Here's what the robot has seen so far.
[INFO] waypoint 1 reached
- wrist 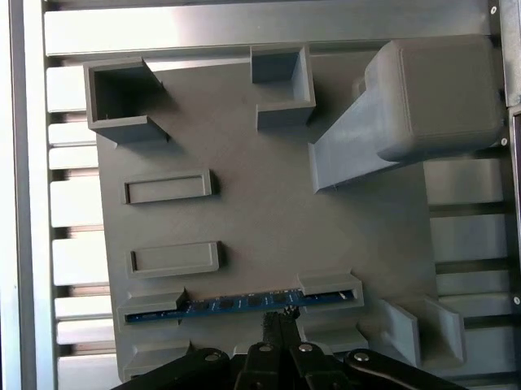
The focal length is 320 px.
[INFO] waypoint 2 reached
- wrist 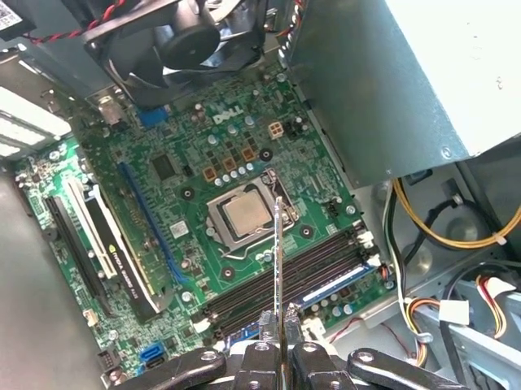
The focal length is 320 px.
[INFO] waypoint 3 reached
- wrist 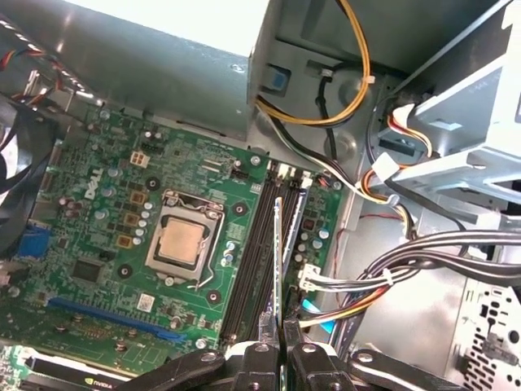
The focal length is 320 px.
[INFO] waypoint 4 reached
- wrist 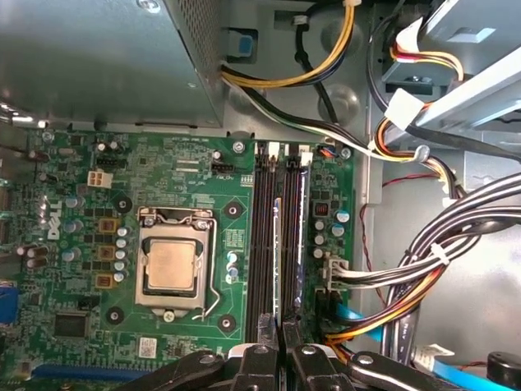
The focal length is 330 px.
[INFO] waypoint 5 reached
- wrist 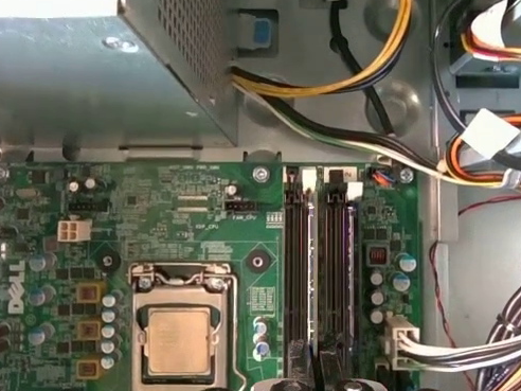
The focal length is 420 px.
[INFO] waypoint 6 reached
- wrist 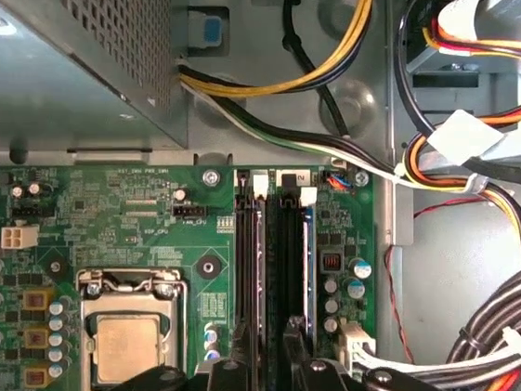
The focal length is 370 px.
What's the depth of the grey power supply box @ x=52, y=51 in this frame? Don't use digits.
Six centimetres.
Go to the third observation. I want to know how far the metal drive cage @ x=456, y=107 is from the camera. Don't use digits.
Twenty centimetres.
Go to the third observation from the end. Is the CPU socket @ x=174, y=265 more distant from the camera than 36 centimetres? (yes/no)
No.
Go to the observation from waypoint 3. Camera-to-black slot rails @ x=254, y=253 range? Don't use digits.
Twenty-seven centimetres.
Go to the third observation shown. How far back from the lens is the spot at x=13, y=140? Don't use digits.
Nineteen centimetres.
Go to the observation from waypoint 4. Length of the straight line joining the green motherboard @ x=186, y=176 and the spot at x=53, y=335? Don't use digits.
Fourteen centimetres.
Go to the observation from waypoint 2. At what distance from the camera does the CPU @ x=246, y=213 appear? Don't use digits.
Twenty-seven centimetres.
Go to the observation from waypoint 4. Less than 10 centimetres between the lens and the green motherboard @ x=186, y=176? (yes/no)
No.
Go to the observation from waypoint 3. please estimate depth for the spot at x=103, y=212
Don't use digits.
Twenty-six centimetres.
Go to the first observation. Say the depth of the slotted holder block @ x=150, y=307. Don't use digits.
Nineteen centimetres.
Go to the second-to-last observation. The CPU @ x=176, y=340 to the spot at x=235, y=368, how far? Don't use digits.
Three centimetres.
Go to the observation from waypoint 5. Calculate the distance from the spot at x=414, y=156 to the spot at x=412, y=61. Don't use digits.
Six centimetres.
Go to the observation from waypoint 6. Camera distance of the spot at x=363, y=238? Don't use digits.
Eighteen centimetres.
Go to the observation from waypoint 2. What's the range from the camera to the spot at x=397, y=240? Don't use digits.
Twenty-nine centimetres.
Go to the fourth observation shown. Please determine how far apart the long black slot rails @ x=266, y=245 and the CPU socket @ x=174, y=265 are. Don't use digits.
Six centimetres.
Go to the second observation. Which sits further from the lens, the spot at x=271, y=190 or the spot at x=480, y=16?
The spot at x=271, y=190.
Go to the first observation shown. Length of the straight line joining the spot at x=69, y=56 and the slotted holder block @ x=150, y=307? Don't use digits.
Eighteen centimetres.
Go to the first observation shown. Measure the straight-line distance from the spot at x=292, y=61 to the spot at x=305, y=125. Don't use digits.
Four centimetres.
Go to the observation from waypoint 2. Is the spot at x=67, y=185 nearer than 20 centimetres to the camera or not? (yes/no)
No.
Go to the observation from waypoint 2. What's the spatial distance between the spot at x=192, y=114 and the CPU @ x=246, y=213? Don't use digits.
Ten centimetres.
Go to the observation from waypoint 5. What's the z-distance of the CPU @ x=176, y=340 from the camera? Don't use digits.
Twenty-one centimetres.
